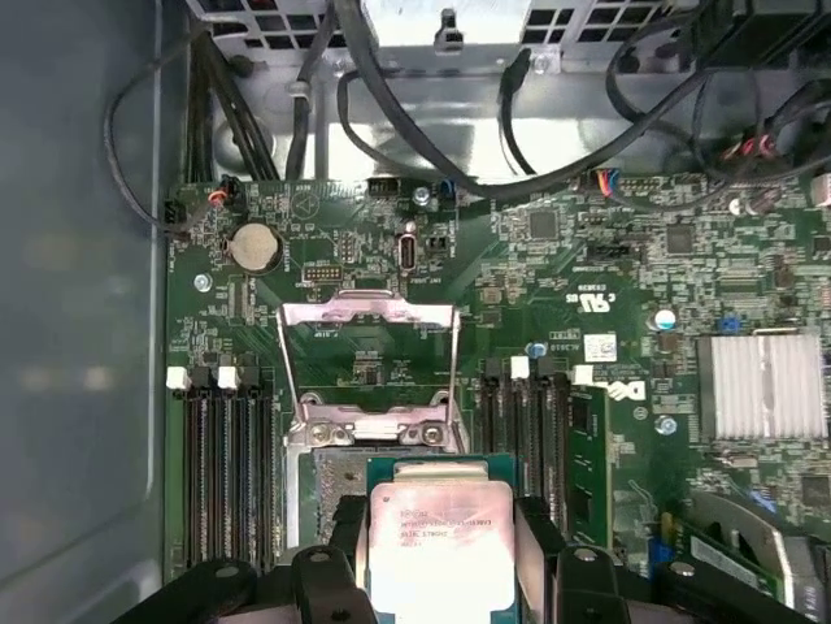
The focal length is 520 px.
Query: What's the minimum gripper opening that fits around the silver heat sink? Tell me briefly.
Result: Close to 4.6 centimeters.
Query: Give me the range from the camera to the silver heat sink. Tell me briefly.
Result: Depth: 20.6 centimeters.
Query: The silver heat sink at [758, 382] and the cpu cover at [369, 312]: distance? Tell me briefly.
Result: approx 16.1 centimeters
